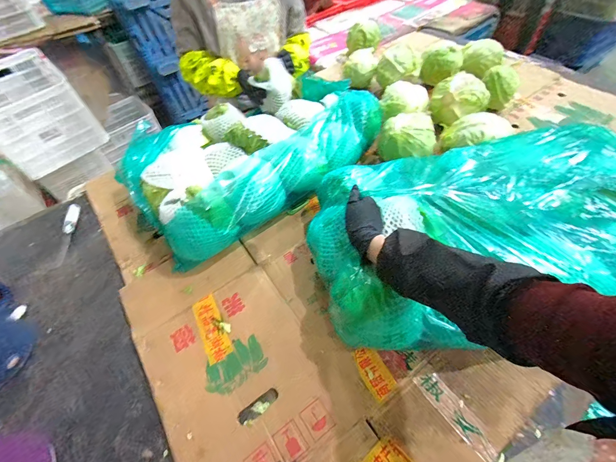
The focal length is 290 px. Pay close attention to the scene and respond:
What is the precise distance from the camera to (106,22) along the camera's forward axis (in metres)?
1.903

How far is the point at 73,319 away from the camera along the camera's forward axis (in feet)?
2.150

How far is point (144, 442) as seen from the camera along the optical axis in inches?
19.85

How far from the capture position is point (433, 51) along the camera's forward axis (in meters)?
1.017

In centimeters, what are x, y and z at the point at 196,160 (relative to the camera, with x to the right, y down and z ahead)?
(-27.8, -17.7, 72.2)

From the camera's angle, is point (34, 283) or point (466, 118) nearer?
point (34, 283)

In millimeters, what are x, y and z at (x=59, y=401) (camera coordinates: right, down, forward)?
(-483, 331, 558)

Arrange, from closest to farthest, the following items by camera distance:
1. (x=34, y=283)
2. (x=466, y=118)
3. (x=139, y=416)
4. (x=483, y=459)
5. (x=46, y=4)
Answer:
(x=483, y=459) < (x=139, y=416) < (x=34, y=283) < (x=466, y=118) < (x=46, y=4)

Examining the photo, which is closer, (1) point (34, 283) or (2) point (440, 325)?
(2) point (440, 325)

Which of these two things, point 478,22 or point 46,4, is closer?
point 478,22

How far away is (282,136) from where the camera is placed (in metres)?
0.787

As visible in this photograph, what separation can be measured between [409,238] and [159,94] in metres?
2.470

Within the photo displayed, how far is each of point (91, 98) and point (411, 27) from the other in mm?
2153

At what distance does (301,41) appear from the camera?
1.064m

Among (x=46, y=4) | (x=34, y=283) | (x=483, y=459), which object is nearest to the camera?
(x=483, y=459)

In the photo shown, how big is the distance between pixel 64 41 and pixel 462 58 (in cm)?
254.3

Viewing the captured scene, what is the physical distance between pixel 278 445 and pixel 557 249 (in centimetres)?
56.3

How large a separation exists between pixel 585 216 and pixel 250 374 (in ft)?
2.192

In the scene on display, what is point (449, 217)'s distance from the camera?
53.2 centimetres

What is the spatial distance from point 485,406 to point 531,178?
447 millimetres

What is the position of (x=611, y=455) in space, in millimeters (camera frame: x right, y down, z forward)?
(199, 147, 193)

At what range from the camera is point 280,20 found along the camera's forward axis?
3.166 ft

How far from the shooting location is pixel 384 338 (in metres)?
0.461
